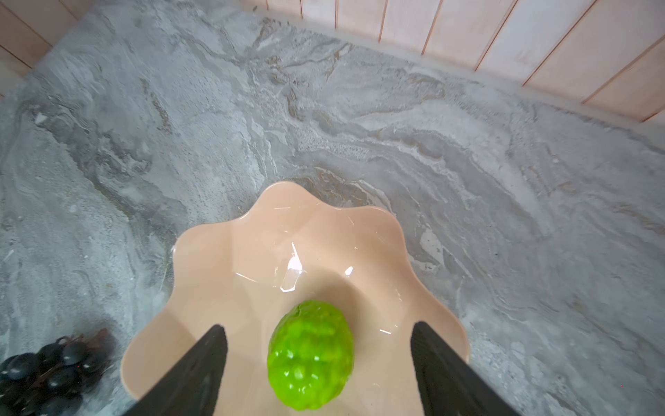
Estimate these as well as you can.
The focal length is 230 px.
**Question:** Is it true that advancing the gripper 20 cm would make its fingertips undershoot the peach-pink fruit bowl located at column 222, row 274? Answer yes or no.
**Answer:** no

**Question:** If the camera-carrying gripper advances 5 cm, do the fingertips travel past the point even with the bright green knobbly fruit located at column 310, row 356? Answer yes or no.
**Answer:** yes

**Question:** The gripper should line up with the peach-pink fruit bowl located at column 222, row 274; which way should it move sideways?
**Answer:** left

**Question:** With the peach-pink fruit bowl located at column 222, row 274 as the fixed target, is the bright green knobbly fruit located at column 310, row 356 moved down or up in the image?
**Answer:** up

